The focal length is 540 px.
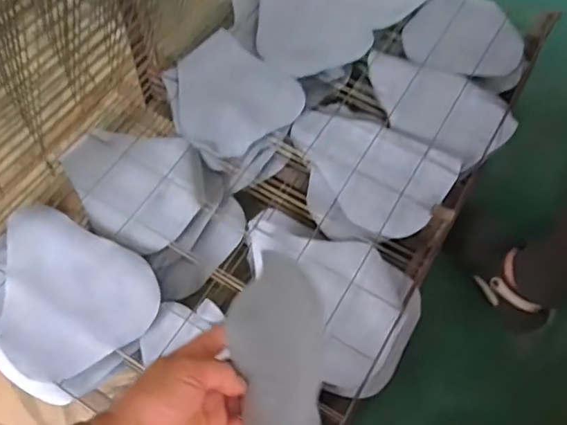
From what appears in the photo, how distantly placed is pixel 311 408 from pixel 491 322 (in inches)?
19.00

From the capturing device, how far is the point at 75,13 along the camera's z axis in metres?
0.82

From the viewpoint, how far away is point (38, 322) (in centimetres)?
84.7

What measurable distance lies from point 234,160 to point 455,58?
0.54m

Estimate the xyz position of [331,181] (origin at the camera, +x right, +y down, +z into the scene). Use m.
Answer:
(0.090, -0.060, 1.027)

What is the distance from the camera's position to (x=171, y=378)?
0.36 m

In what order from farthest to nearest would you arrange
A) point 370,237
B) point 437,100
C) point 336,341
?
point 437,100, point 370,237, point 336,341

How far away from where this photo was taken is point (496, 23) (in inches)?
48.43

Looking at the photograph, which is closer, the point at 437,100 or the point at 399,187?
the point at 399,187

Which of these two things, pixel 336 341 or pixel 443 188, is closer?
pixel 336 341

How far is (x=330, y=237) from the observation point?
39.77 inches

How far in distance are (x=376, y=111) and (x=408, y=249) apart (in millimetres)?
303

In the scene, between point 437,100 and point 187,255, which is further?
point 437,100

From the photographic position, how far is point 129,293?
0.87m

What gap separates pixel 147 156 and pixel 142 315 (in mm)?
326

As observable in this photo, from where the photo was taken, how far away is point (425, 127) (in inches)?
43.03

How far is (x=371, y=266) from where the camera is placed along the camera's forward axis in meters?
0.96

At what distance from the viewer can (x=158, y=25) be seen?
105.1 centimetres

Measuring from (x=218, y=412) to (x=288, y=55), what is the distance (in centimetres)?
92.5

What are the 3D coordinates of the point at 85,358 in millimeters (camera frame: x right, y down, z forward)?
(-314, 232, 833)

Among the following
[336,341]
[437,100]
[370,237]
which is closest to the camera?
[336,341]

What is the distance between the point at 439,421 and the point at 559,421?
22.0cm

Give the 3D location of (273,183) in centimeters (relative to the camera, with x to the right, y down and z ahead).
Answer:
(-2.0, -6.0, 108.7)
